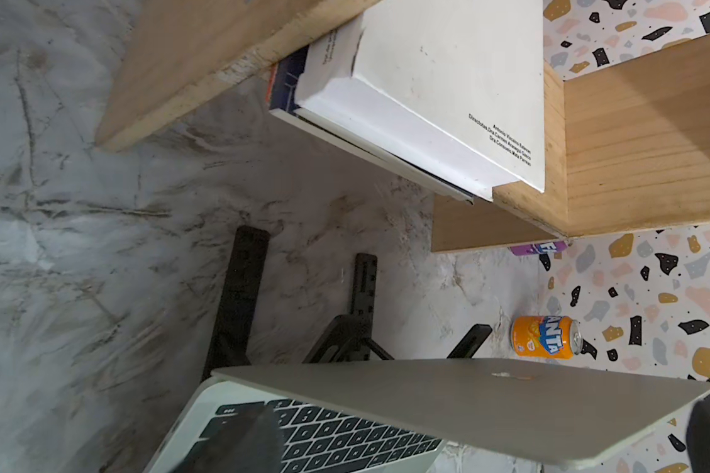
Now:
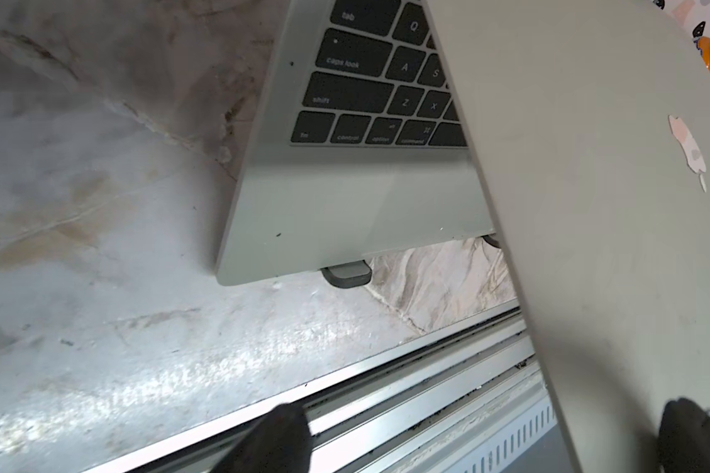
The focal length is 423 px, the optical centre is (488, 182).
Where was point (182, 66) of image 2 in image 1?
[74, 436]
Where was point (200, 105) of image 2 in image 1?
[78, 466]
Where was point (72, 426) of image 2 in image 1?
out of view
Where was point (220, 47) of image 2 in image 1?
[112, 412]
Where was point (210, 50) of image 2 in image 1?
[103, 416]
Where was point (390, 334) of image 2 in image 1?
out of view
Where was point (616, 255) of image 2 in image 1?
out of view
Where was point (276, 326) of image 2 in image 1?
out of view
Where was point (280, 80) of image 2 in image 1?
out of view
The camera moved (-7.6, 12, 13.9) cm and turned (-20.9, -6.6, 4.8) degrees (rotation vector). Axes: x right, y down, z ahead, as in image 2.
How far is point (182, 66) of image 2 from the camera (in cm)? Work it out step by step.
Same point in image 1: (74, 436)
Lens distortion: small, but non-square pixels can throw off triangulation
Depth ≈ 21.8 cm
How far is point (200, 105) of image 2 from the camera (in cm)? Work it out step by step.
Same point in image 1: (78, 466)
Lens distortion: small, but non-square pixels can throw off triangulation
Depth ≈ 22.3 cm
